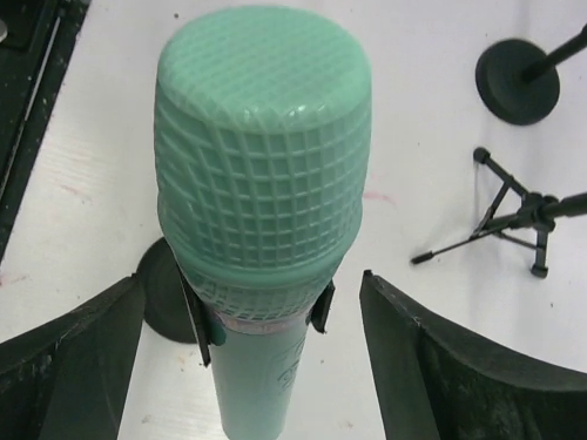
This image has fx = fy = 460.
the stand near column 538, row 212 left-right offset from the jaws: Right: 257 mm.
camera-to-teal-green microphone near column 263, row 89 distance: 77 mm.
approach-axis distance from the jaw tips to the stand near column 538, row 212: 201 mm.
